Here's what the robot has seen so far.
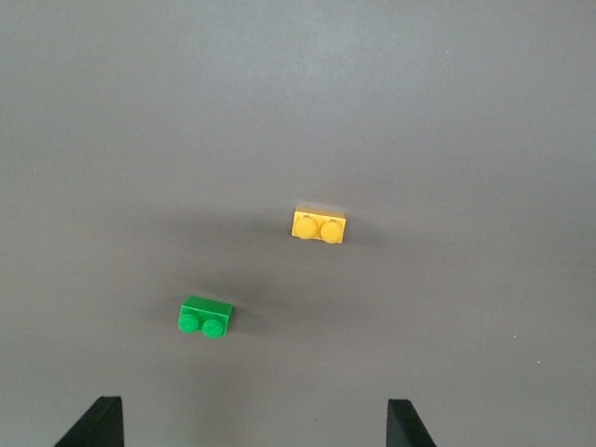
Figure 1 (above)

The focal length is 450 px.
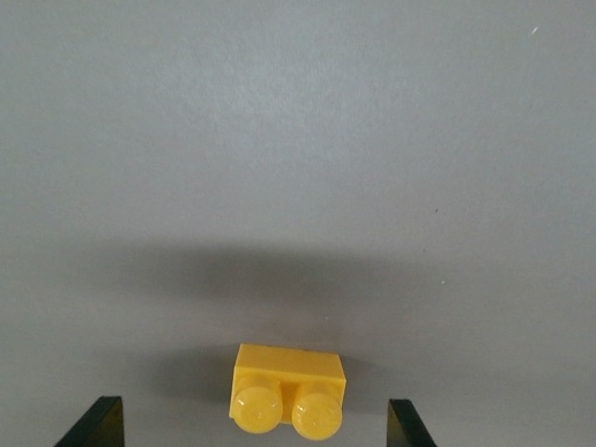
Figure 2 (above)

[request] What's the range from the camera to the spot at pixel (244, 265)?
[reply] 10.8 inches
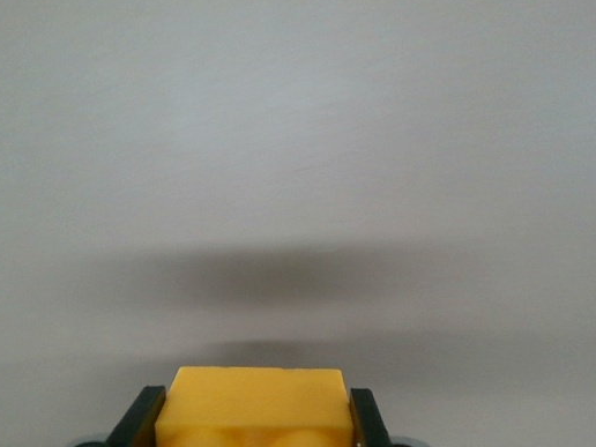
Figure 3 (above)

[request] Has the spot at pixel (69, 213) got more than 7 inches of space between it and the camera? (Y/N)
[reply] Y
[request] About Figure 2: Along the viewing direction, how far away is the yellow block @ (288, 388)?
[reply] 9.9 inches
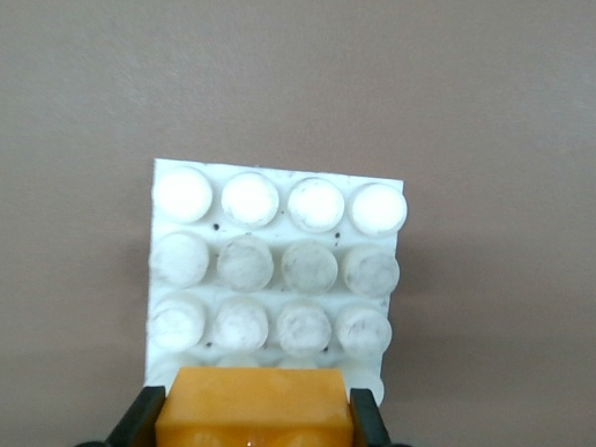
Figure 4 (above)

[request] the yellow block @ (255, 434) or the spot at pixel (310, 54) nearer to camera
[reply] the yellow block @ (255, 434)
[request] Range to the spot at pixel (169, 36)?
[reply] 8.6 inches
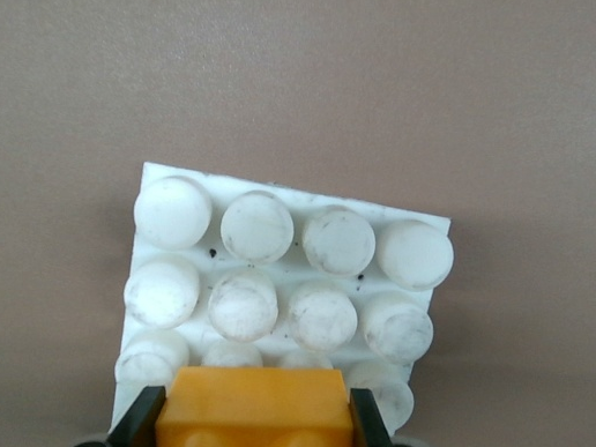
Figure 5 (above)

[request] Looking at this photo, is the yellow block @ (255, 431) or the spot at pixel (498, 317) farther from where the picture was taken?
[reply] the spot at pixel (498, 317)
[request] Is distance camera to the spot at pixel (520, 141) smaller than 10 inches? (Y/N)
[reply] Y
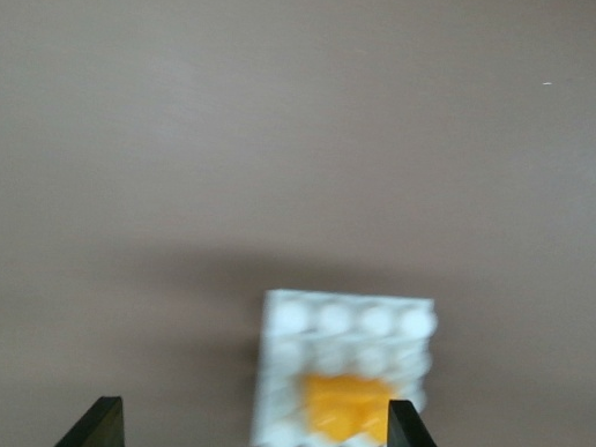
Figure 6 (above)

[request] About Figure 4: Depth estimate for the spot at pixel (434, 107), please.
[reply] 9.5 inches
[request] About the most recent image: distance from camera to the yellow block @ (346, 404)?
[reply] 13.0 inches
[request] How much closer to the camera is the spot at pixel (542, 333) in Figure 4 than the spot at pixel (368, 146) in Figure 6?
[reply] 3.0 inches
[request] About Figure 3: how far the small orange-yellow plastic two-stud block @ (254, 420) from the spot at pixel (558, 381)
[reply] 8.0 inches
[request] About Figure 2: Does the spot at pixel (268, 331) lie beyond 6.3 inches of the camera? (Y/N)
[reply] Y
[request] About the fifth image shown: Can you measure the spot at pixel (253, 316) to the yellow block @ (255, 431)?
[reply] 1.8 inches
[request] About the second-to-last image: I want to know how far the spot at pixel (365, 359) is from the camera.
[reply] 7.6 inches
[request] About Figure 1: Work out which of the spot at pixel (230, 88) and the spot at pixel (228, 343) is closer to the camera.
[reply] the spot at pixel (230, 88)
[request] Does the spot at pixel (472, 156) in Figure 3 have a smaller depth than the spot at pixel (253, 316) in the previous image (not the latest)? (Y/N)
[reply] N
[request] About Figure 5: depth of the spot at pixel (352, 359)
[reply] 7.5 inches
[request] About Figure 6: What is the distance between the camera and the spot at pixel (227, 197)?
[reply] 13.2 inches
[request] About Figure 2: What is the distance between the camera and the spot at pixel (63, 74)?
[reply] 10.0 inches
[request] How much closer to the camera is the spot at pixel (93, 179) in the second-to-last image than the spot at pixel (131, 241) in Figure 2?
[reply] 3.5 inches
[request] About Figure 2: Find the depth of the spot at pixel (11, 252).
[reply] 10.5 inches
